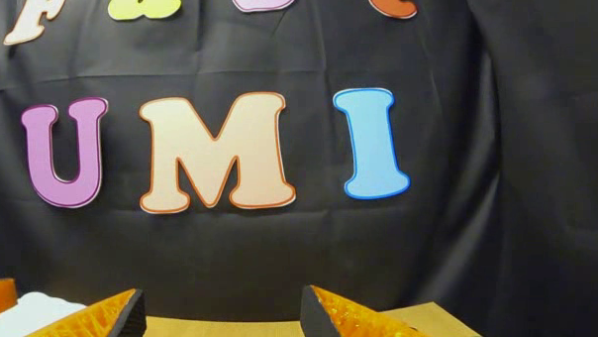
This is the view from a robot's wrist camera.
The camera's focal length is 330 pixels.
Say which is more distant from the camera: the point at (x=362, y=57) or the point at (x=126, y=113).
The point at (x=362, y=57).
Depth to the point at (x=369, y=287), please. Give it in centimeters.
73.8cm.
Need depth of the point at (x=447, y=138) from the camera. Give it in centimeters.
83.6cm.
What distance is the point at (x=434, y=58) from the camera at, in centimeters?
90.4cm.
